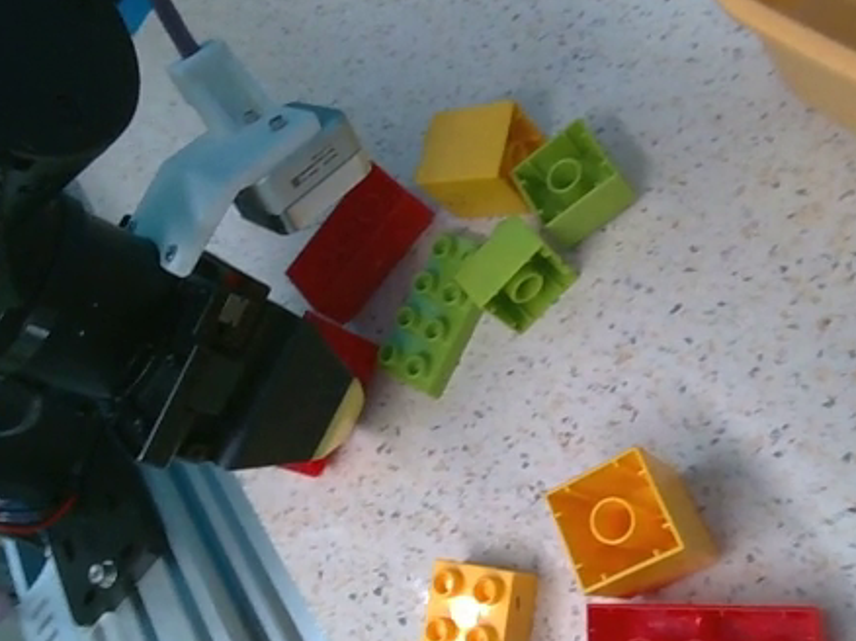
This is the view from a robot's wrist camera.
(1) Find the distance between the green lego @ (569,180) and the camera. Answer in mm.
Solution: 284 mm
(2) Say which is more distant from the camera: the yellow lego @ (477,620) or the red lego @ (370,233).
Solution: the red lego
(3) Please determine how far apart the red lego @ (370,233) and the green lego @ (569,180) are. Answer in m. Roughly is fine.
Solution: 0.09 m
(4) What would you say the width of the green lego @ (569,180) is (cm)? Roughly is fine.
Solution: 3 cm
